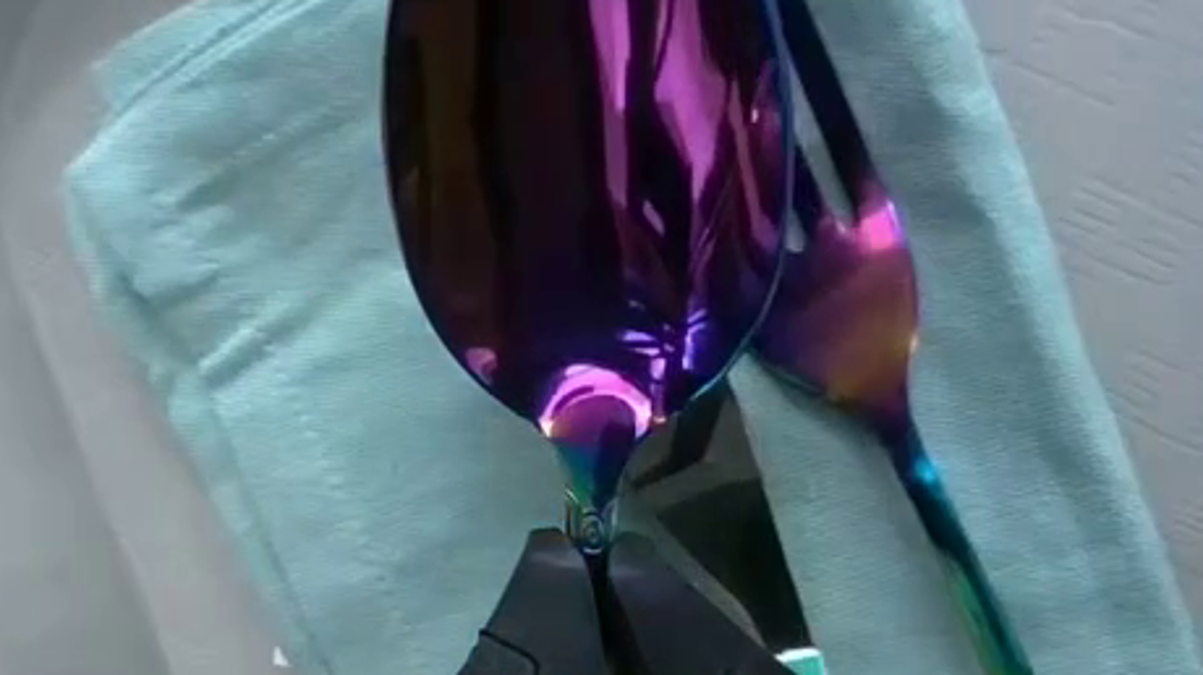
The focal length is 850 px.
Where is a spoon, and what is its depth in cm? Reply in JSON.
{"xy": [592, 126], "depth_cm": 9.1}
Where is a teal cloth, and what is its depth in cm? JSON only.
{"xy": [383, 482], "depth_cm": 12.6}
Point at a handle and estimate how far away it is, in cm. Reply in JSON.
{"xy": [1005, 660], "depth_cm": 11.5}
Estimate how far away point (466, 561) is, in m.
0.13
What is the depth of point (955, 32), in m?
0.11
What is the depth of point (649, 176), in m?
0.09
